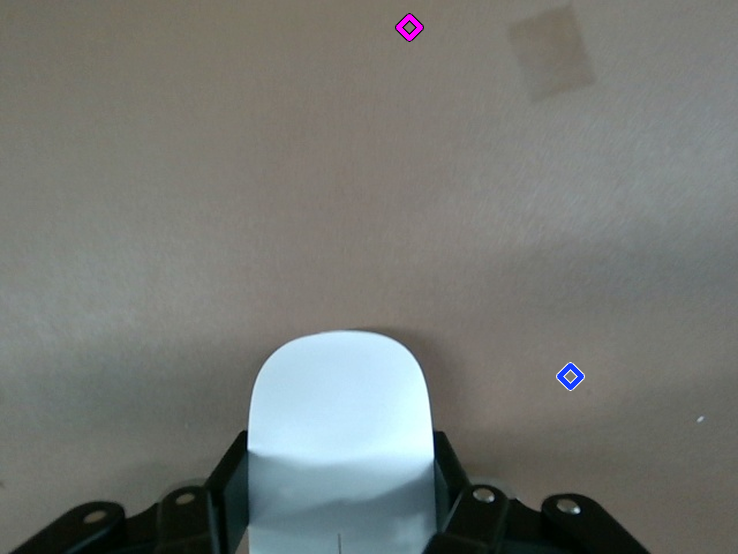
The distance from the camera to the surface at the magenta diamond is 152 millimetres.
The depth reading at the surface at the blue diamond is 150 millimetres.
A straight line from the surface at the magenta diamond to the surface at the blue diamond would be 130 millimetres long.
